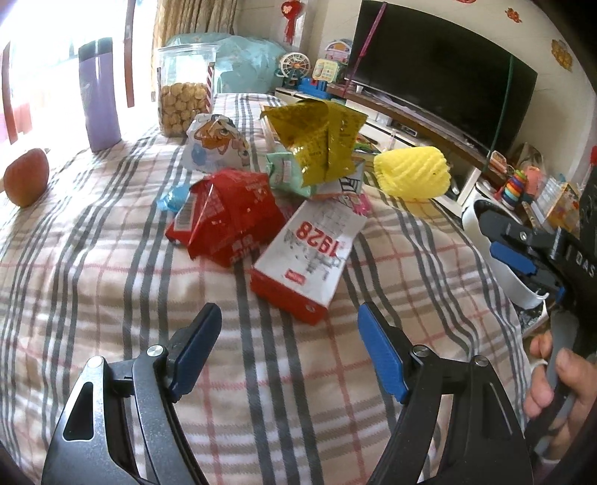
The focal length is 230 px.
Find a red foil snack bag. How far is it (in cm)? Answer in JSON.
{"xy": [228, 214], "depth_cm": 14.0}
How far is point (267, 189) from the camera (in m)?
0.160
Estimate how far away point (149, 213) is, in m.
0.183
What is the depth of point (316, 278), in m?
0.129
